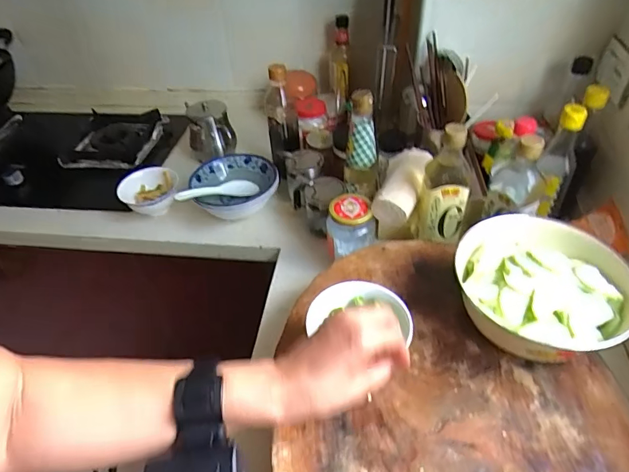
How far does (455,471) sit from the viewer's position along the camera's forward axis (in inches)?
17.61

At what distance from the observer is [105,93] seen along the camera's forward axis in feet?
4.176

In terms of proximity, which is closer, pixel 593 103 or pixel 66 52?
pixel 593 103

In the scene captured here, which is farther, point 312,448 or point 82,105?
point 82,105

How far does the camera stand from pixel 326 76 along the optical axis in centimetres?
111.9

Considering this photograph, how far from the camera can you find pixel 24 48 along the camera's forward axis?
1204 mm

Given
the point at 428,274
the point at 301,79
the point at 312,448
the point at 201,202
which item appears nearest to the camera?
the point at 312,448

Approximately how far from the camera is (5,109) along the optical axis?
3.672 feet

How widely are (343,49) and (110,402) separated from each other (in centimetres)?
94.2

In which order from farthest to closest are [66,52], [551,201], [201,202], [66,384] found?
[66,52]
[201,202]
[551,201]
[66,384]

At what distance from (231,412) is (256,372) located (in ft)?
0.114

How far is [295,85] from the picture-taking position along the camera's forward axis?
40.38 inches

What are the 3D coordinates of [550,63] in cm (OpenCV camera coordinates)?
(42.2, -30.9, 78.2)

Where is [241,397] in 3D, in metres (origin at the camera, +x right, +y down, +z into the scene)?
(-0.056, 0.124, 0.335)

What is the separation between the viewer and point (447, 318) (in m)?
0.580

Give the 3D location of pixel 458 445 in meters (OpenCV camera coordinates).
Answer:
(0.153, 0.223, 0.465)

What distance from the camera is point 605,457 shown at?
45.0 cm

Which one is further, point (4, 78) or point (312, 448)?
point (4, 78)

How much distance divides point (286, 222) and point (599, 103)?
1.857ft

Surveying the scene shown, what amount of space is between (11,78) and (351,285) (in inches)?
42.12

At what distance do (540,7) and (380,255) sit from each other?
514mm

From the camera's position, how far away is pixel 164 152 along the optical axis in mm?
1207

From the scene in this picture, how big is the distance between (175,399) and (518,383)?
39.1 centimetres
